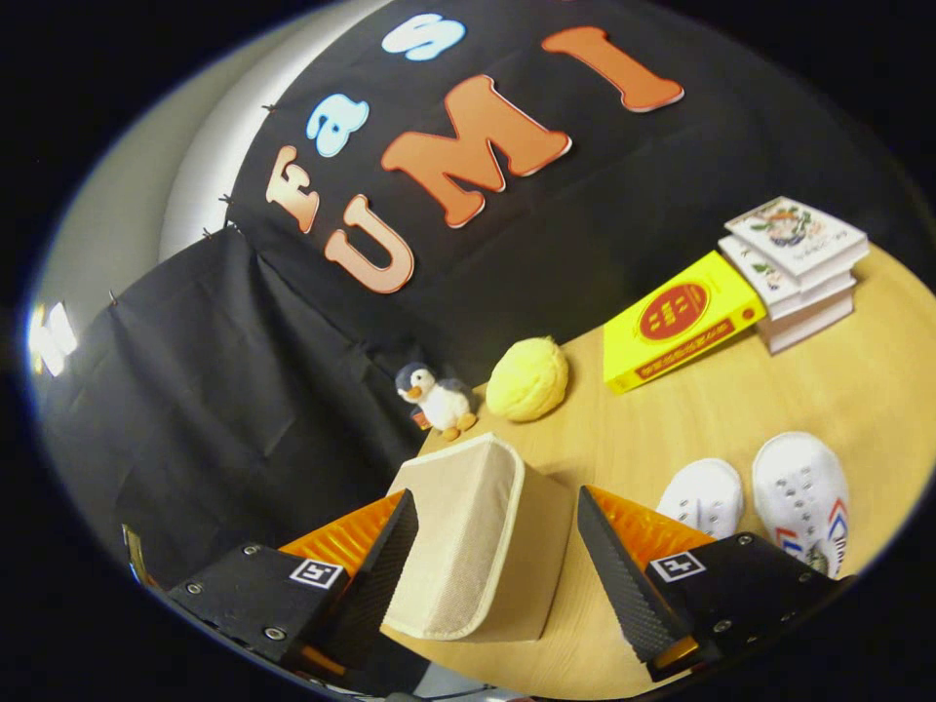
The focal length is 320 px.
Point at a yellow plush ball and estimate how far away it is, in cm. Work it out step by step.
Pixel: (525, 393)
Edges: (495, 366), (565, 391)
Span in pixels = √((565 − 495)² + (391 − 366)²) = 74 px
Physical span ≈ 13.6 cm
Depth = focal length × physical span / span in pixels = 320 × 13.6 / 74 = 58.8 cm
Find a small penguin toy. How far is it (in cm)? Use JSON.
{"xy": [442, 398], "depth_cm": 75.5}
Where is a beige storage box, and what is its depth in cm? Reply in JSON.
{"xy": [477, 586], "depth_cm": 20.6}
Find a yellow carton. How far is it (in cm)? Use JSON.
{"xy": [702, 308], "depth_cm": 37.8}
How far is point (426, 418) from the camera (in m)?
0.804
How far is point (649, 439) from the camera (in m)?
0.371
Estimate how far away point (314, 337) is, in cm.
109.9
